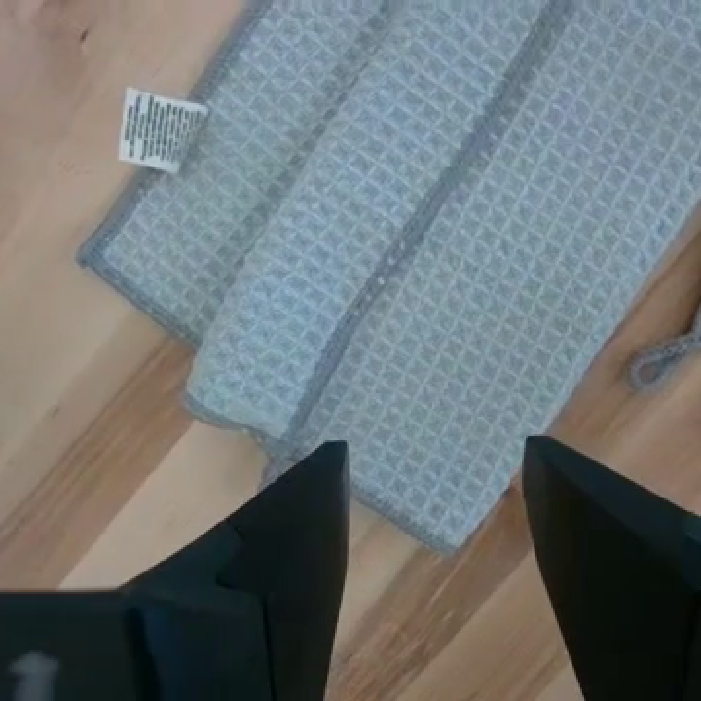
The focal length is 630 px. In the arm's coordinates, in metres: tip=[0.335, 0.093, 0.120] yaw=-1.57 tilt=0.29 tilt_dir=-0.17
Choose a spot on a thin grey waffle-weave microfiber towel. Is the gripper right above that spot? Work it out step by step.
Thin grey waffle-weave microfiber towel: pixel (394, 246)
Going straight down, the gripper lands at: (387, 387)
Error right in the image ≈ 0.002 m
Error up in the image ≈ 0.051 m
Image right, in the arm's axes = (cos(yaw), sin(yaw)) = (cos(-1.57), sin(-1.57)) = (0.001, -1.000)
Image up, in the arm's axes = (-sin(yaw), cos(yaw)) = (1.000, 0.001)
Move = error right × image right + error up × image up = 0.002 × (0.001, -1.000) + 0.051 × (1.000, 0.001) = (0.051, -0.002) m
New position = tip + move = (0.335, 0.093) + (0.051, -0.002) = (0.386, 0.091) m
Distance to move = √(0.051² + (-0.002)²) = 0.051 m
Lined up (within 0.02 m)? 0.051 ≥ 0.02, so no
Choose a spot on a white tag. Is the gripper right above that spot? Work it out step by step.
White tag: pixel (164, 119)
Going straight down, the gripper lands at: (387, 387)
Error right in the image ≈ -0.076 m
Error up in the image ≈ 0.092 m
Image right, in the arm's axes = (cos(yaw), sin(yaw)) = (cos(-1.57), sin(-1.57)) = (0.001, -1.000)
Image up, in the arm's axes = (-sin(yaw), cos(yaw)) = (1.000, 0.001)
Move = error right × image right + error up × image up = -0.076 × (0.001, -1.000) + 0.092 × (1.000, 0.001) = (0.092, 0.076) m
New position = tip + move = (0.335, 0.093) + (0.092, 0.076) = (0.427, 0.169) m
Distance to move = √(0.092² + 0.076²) = 0.119 m
Lined up (within 0.02 m)? 0.119 ≥ 0.02, so no
